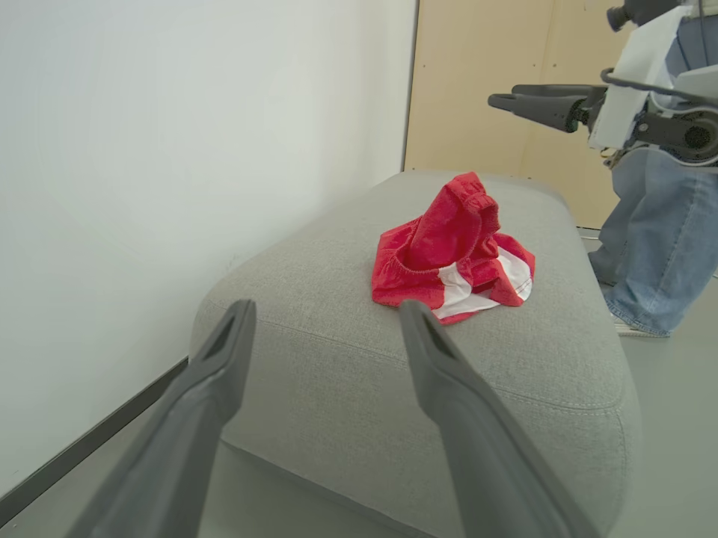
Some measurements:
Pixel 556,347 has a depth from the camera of 40.1 centimeters.
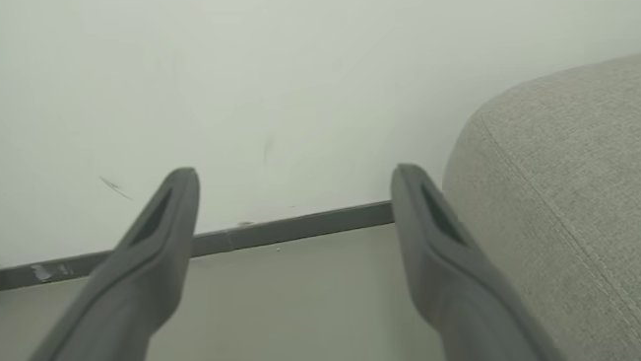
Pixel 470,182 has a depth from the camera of 45.5 centimeters.
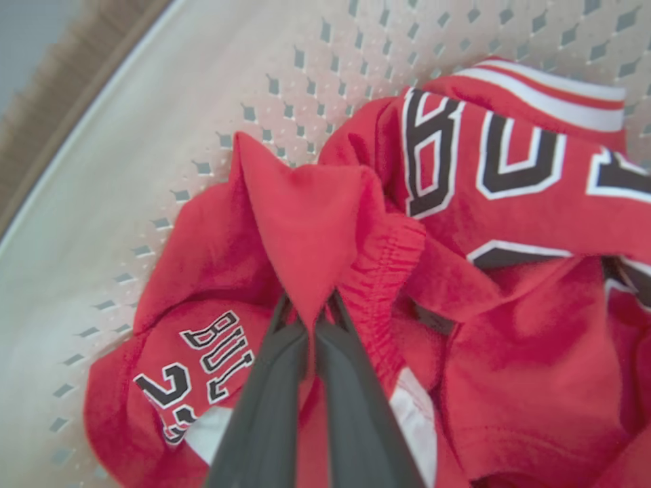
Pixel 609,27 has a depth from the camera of 11.1 centimeters.
